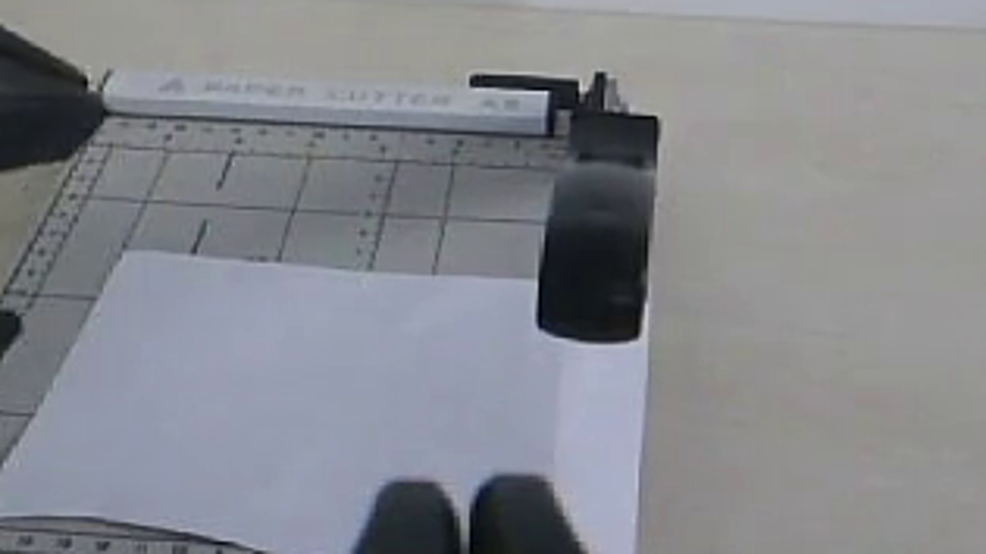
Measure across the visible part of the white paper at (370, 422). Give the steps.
Physical span ≈ 17.2 cm
Opposite edges: (44, 399), (643, 442)
Span in the image = √((643 − 44)² + (442 − 399)²) = 601 px
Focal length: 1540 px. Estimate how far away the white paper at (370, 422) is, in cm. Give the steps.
Depth = focal length × physical span / span in the image = 1540 × 17.2 / 601 = 44.1 cm
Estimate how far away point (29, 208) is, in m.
0.582
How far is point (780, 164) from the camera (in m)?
0.600
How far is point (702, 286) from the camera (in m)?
0.541
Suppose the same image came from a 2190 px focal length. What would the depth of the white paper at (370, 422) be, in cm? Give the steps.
Depth = focal length × physical span / span in the image = 2190 × 17.2 / 601 = 62.7 cm
